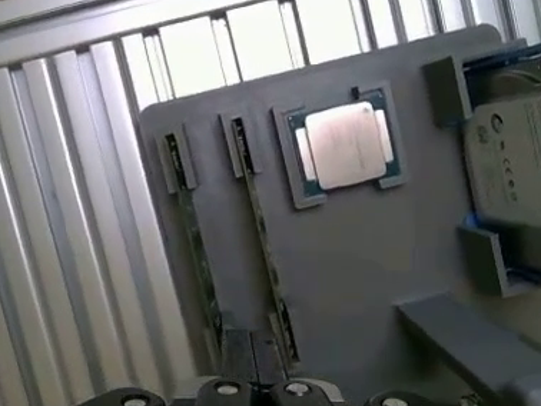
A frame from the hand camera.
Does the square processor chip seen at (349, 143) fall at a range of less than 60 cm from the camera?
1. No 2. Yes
2.
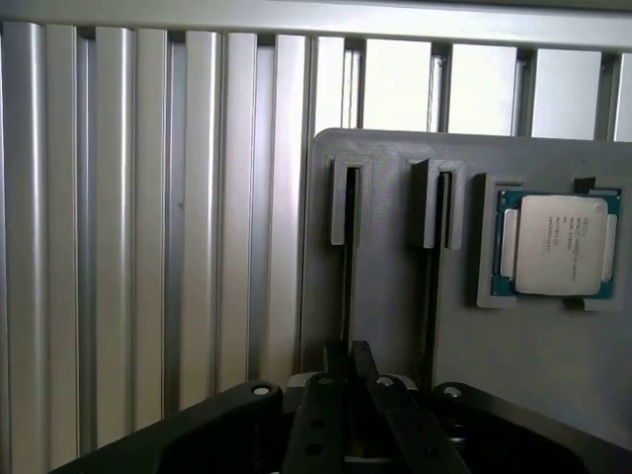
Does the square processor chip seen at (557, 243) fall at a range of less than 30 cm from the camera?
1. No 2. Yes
2.
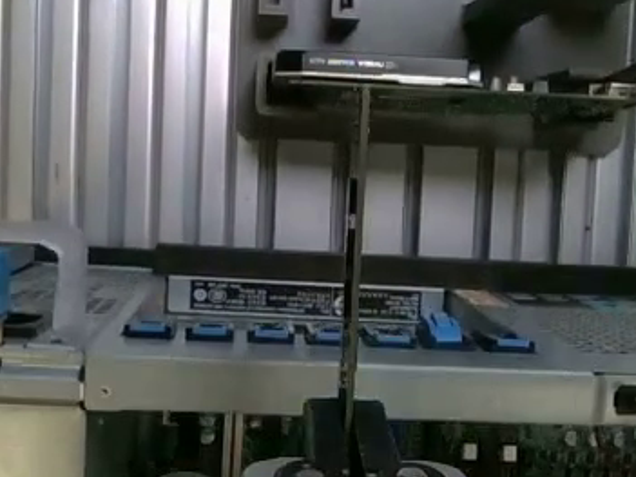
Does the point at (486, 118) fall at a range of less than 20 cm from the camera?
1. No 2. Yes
1.
